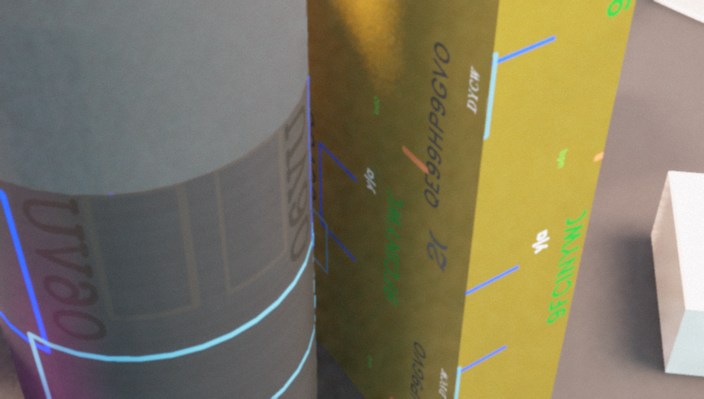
The camera's distance to point 697,385 comes out to 35.5 cm.
The camera's distance to point 438,180 comes out to 25.4 cm.
The camera's distance to point 669,86 comes out to 46.8 cm.
The camera's distance to point 425,265 comes out to 27.7 cm.
The camera's distance to point 401,24 comes out to 24.2 cm.
The camera's distance to point 331,103 comes out to 28.8 cm.
In camera coordinates, point 281,327 has a depth of 24.9 cm.
As the crow flies, point 697,385 to point 331,103 is 15.8 cm.
